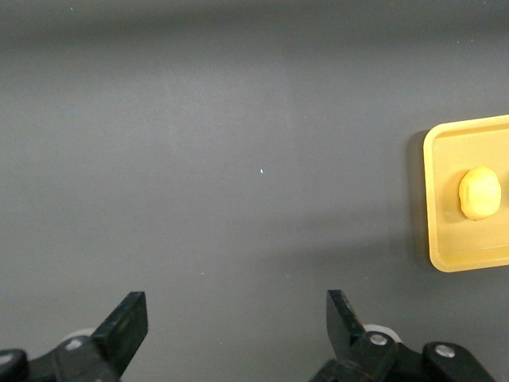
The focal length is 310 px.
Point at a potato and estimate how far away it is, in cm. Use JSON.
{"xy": [479, 193], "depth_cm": 50.8}
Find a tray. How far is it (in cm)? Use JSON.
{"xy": [442, 200], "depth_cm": 55.6}
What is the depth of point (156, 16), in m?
0.522
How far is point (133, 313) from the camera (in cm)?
13.5
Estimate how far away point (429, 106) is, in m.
0.540
